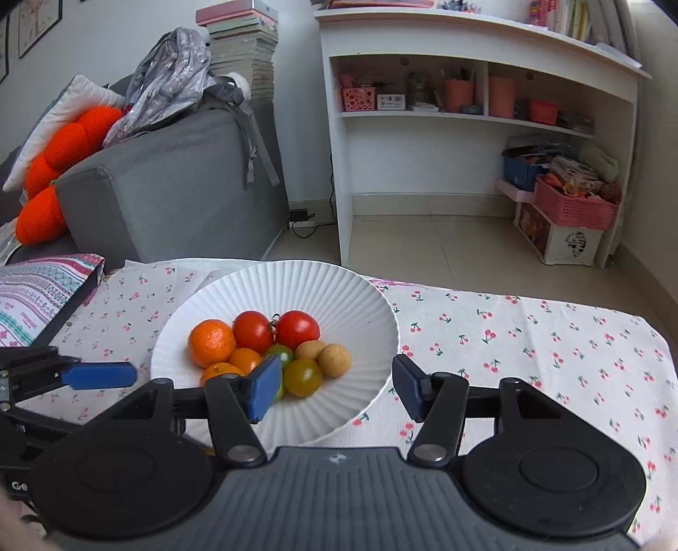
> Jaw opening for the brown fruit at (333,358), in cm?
2.4 cm
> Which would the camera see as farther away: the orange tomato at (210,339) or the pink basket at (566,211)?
the pink basket
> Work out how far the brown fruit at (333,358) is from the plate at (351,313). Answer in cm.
6.6 cm
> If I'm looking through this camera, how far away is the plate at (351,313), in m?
0.283 m
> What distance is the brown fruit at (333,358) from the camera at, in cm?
22.6 cm
